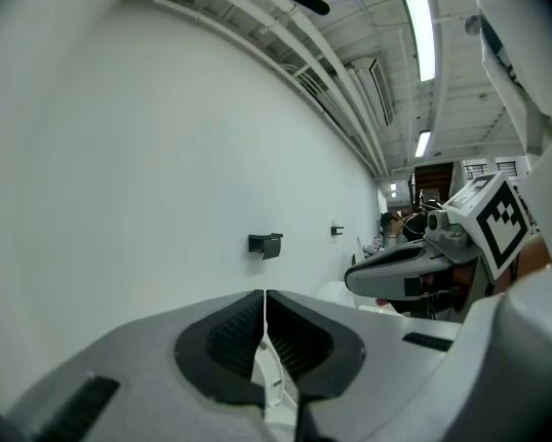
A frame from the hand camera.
The depth of the small dark bracket located at (264, 243) is 78 centimeters.
The surface at (236, 90) and the white wall located at (139, 178) differ in depth, and the closer of them is the white wall located at (139, 178).
The scene depth at the surface at (245, 116) is 83 centimeters.
The camera is separated from the surface at (359, 133) by 205 centimeters.
From the viewpoint of this photo, the surface at (372, 200) is 385 centimeters away.
The small dark bracket located at (264, 243) lies at a distance from the white wall located at (139, 178) of about 63 centimeters.
